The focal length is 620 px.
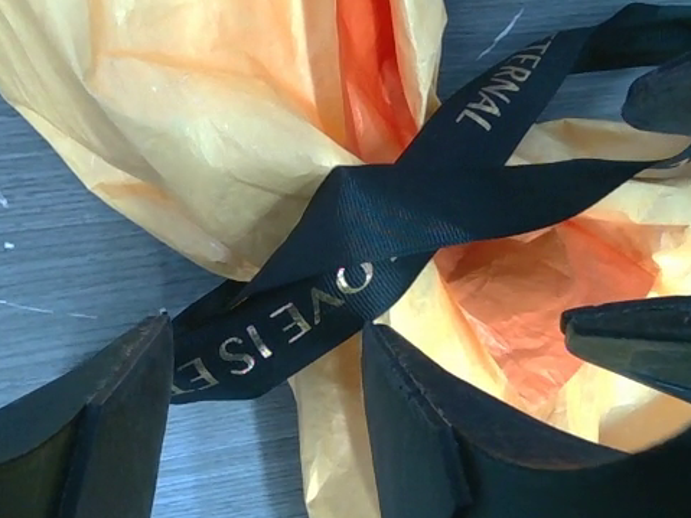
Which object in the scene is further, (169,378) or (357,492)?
(357,492)

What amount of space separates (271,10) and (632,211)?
0.12 m

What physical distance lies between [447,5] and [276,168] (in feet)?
0.40

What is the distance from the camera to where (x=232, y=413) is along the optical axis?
226 mm

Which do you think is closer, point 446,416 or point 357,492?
point 446,416

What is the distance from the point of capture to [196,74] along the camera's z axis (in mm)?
145

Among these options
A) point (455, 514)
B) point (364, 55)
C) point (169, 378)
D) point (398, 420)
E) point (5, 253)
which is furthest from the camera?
point (5, 253)

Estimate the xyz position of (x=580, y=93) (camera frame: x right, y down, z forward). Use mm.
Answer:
(90, -64, 252)

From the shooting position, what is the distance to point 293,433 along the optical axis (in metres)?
0.23

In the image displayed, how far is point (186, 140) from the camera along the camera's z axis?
5.52 inches

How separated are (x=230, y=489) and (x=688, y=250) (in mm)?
175

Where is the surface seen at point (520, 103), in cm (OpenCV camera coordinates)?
(5.0, -4.5, 18.7)

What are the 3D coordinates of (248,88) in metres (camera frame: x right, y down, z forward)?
(-0.024, -0.041, 0.150)

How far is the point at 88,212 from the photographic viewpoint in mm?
202

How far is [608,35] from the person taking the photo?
0.25 m

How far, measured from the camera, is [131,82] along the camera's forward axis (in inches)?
5.37

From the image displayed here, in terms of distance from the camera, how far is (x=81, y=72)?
0.13m

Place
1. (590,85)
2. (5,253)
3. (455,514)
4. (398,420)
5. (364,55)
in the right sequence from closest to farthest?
(455,514) → (398,420) → (364,55) → (5,253) → (590,85)

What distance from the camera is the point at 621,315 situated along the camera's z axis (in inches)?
4.74

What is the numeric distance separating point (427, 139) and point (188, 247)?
7.1 cm

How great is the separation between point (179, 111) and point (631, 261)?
14.5 centimetres

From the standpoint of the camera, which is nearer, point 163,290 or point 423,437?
point 423,437

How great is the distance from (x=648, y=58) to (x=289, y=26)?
0.16 m
